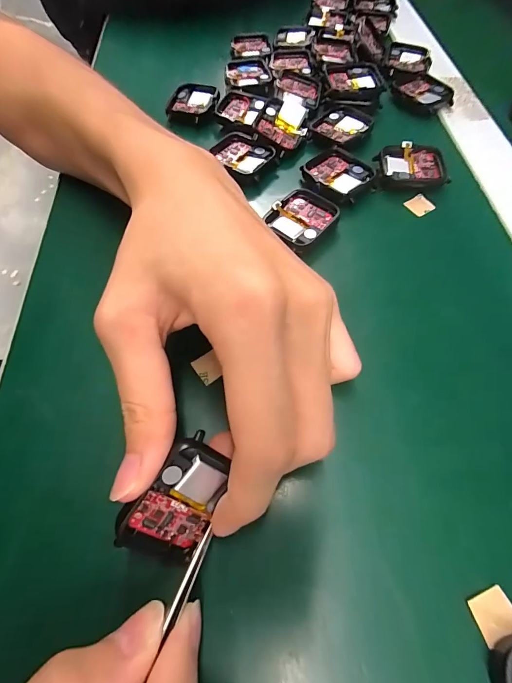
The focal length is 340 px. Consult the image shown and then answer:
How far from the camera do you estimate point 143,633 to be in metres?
0.104

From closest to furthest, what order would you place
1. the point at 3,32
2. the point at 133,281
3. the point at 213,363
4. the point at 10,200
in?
the point at 133,281
the point at 213,363
the point at 3,32
the point at 10,200

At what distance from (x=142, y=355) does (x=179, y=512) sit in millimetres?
62

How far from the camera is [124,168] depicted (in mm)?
158

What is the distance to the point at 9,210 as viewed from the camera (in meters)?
1.320

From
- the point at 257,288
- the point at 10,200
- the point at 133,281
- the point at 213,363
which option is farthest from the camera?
the point at 10,200

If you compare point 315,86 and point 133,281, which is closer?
point 133,281

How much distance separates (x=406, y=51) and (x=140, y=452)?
38.7cm

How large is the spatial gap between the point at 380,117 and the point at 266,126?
0.324ft

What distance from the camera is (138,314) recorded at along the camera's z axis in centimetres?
12.4

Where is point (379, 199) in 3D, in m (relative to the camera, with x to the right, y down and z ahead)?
(0.084, -0.097, 0.228)

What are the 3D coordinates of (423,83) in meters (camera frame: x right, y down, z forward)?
(0.137, -0.211, 0.276)

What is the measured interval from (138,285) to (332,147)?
190 millimetres

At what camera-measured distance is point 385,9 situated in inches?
13.37

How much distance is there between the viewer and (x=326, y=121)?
0.258m

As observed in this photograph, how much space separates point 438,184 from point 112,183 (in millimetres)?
204

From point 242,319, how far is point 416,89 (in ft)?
0.986

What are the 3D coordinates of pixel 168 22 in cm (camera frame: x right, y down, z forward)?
(-9.1, -33.0, 34.8)

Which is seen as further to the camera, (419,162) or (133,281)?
(419,162)

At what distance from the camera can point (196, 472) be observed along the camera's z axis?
0.129m

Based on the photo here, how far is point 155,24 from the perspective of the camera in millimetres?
348

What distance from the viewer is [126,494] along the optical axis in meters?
0.114

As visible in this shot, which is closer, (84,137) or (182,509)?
(182,509)
